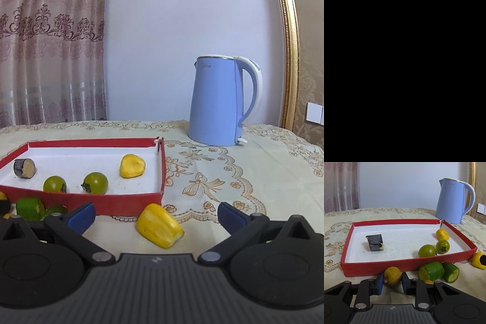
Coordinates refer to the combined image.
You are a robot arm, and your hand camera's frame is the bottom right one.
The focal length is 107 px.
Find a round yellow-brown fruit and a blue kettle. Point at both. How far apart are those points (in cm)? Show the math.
Round yellow-brown fruit: at (392, 277), depth ≈ 13.5 cm
Blue kettle: at (452, 201), depth ≈ 41.4 cm
Gap in the image plane ≈ 39.2 cm
Depth gap = 41.4 - 13.5 = 27.9 cm
Total distance = sqrt(gap in the image plane^2 + depth gap^2) = sqrt(39.2^2 + 27.9^2) = 48.1 cm
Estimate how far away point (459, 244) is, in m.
0.277
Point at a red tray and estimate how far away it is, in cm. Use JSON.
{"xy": [379, 268], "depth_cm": 16.7}
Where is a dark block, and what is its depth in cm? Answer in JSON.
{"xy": [375, 244], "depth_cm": 21.7}
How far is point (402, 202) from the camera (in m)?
1.114
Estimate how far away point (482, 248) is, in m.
0.276
